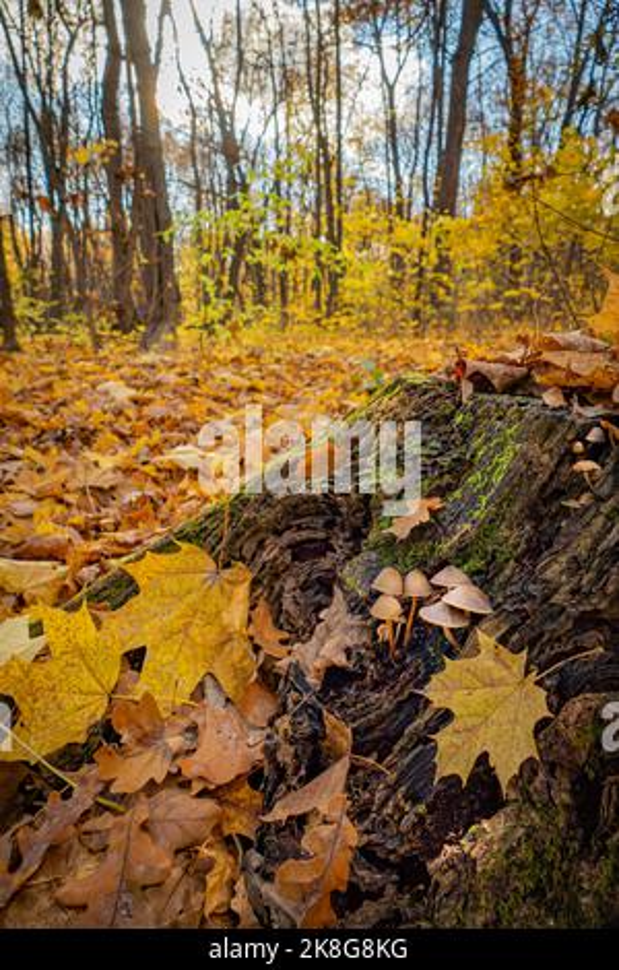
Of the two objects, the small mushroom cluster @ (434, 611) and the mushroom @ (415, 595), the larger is the small mushroom cluster.
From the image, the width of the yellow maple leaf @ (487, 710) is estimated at 7.4 cm.
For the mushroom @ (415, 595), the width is 1.6 cm.
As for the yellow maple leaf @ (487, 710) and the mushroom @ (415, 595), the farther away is the mushroom.
